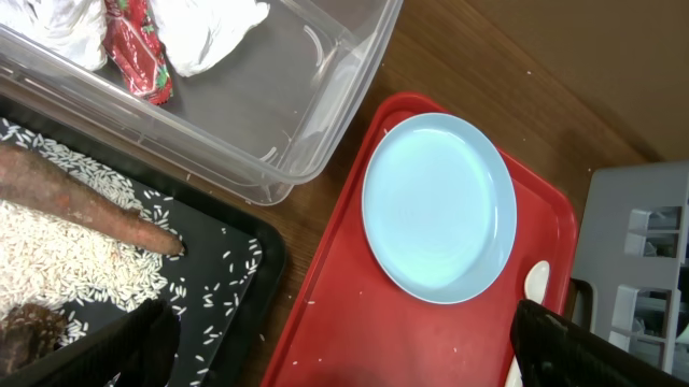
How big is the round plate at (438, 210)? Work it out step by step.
Physical size ≈ 18.5 cm
Opposite edges: (439, 113), (439, 303)
Apparent size = 303 - 113 = 190 px
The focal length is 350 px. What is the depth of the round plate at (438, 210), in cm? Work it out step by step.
Distance from the camera = focal length * physical size / apparent size = 350 * 18.5 / 190 = 34.1 cm
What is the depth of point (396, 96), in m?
0.336
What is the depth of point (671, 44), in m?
0.373
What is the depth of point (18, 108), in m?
0.224
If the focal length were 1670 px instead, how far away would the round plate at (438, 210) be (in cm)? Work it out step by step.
Distance from the camera = focal length * physical size / apparent size = 1670 * 18.5 / 190 = 162.6 cm
